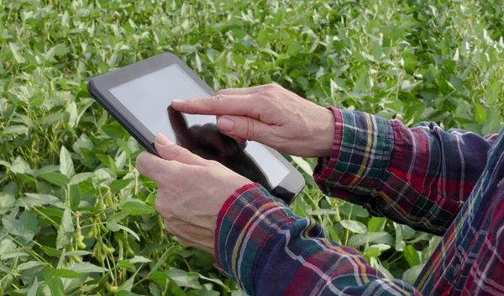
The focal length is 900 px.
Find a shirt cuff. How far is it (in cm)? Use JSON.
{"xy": [355, 155], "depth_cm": 72.3}
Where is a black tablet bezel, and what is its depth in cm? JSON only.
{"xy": [141, 130], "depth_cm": 69.9}
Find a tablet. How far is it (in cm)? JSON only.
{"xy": [191, 132], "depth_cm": 74.7}
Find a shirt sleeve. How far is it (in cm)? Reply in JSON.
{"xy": [402, 168], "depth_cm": 72.9}
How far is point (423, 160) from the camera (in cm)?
72.9
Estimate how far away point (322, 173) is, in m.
0.73
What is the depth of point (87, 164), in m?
0.89
